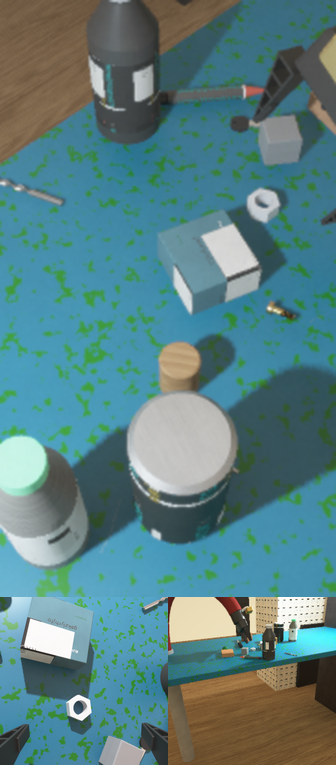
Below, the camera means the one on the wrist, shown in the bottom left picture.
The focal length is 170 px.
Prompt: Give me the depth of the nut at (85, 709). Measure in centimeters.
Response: 20.0

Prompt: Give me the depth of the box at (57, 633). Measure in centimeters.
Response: 17.5

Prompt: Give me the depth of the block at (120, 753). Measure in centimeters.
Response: 18.2

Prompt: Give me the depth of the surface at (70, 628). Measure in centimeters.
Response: 18.1

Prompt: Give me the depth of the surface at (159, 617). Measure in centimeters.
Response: 27.6

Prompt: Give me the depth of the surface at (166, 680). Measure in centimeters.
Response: 24.7

